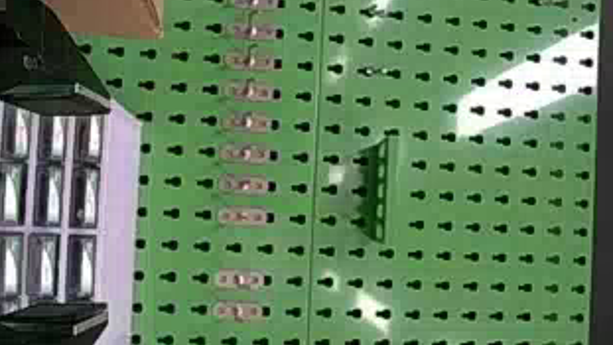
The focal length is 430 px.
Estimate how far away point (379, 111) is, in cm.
69.1
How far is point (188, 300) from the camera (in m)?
0.656
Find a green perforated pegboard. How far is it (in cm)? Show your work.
Position in the image: (418, 253)
Opposite edges: (142, 205), (592, 205)
Apparent size = 592 − 142 = 450 px
Physical size ≈ 74.9 cm
Depth = focal length × physical size / apparent size = 430 × 74.9 / 450 = 71.6 cm
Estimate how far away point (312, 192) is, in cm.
67.8
